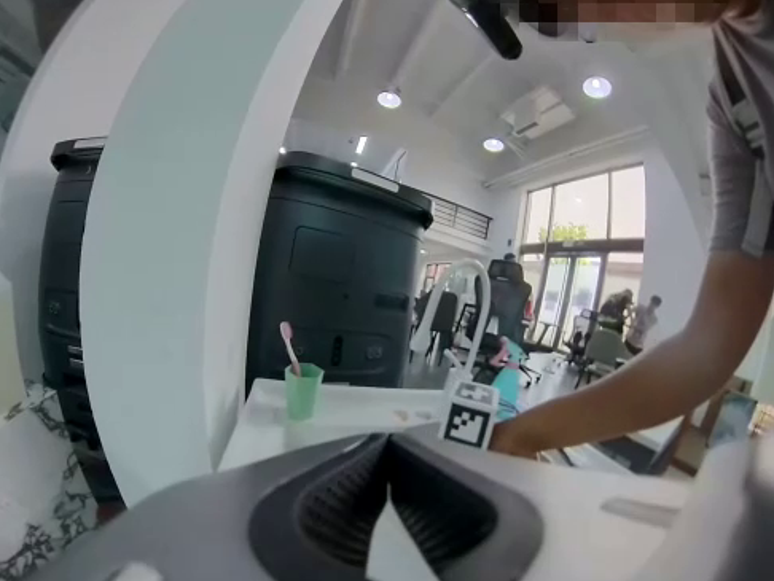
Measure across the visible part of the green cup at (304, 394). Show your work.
Real span ~ 10.8 cm
Opposite edges: (304, 363), (304, 419)
Apparent span = 419 - 363 = 56 px
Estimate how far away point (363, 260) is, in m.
0.65
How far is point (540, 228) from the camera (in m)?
5.45
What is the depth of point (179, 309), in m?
0.25
